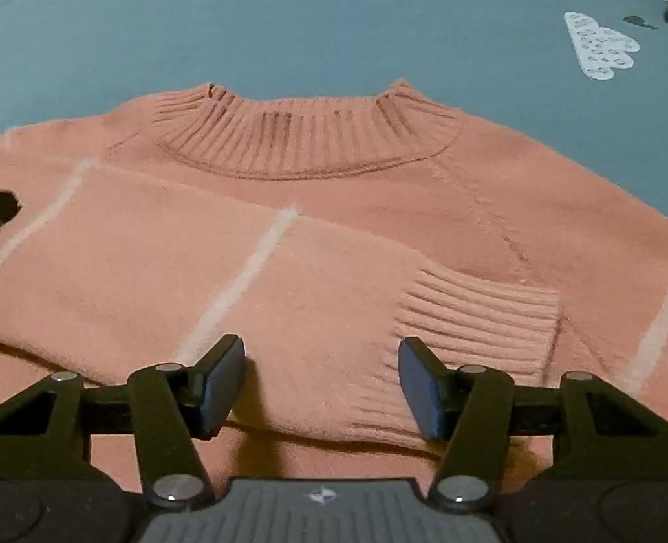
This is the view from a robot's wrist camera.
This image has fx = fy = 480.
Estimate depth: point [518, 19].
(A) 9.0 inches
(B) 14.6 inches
B
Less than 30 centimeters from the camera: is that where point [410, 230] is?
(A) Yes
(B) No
A
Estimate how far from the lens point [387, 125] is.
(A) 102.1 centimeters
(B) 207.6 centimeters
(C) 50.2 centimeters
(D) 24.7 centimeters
D
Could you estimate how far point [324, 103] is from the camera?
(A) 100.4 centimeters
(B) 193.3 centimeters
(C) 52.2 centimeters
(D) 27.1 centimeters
D
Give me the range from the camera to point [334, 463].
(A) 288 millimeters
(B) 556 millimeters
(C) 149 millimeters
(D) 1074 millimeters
C
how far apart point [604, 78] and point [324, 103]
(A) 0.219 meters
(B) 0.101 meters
A
